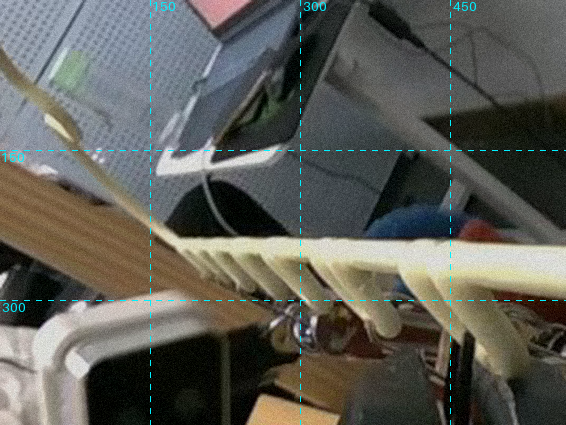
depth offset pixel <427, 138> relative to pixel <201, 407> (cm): 109.5
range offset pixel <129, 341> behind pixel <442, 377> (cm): 10.9
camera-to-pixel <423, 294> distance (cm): 9.0
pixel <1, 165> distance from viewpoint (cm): 58.8
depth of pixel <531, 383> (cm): 8.1
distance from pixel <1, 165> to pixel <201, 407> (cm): 41.7
